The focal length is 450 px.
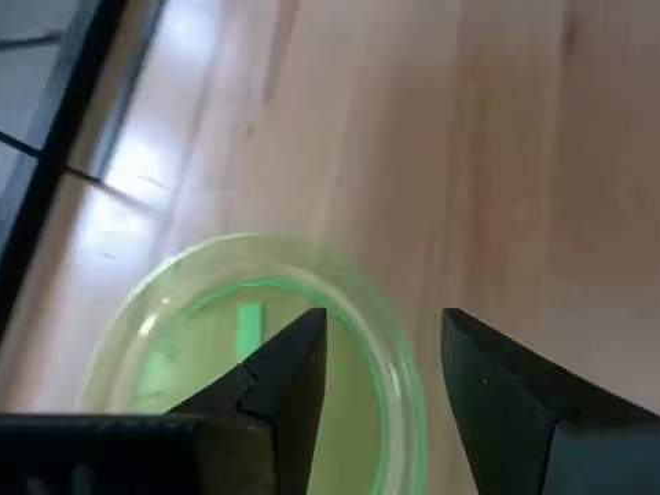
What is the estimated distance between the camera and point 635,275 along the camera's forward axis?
0.15 metres

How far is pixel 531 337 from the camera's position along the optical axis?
15.8 centimetres

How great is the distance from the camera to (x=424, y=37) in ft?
0.70

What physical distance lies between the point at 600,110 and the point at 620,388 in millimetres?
106

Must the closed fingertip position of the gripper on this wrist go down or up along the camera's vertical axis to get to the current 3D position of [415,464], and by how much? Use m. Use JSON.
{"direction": "down", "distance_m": 0.059}

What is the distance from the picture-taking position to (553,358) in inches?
6.02

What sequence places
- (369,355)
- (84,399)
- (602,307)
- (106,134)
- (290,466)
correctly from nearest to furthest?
(290,466)
(602,307)
(369,355)
(84,399)
(106,134)

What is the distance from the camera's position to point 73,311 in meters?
0.25

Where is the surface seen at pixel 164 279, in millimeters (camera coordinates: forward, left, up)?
(231, 84, -17)

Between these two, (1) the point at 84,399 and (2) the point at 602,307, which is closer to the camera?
(2) the point at 602,307

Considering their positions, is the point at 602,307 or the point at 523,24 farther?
the point at 523,24

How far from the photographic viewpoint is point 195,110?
10.16 inches

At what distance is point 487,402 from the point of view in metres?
0.08

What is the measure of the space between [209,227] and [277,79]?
0.288ft

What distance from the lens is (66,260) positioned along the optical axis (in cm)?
26.4

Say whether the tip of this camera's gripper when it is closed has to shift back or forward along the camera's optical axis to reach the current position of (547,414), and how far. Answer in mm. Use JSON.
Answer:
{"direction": "back", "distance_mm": 50}

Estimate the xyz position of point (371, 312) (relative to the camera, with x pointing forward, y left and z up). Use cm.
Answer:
(18.4, -1.7, -2.7)

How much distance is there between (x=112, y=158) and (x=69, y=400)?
13.9 centimetres

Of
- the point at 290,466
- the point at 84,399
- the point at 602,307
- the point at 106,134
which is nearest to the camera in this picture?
the point at 290,466

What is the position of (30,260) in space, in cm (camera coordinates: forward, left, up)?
(27.6, 18.1, -0.8)

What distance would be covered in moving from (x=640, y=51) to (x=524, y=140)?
57mm

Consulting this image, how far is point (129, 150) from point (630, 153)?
0.845ft

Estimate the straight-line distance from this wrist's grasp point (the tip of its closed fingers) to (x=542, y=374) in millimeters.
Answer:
44

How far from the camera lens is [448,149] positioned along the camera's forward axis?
0.630 ft

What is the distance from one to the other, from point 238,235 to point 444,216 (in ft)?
0.33

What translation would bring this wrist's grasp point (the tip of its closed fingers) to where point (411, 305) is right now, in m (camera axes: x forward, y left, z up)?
(0.070, -0.018, -0.004)

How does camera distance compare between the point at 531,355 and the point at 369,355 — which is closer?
the point at 531,355
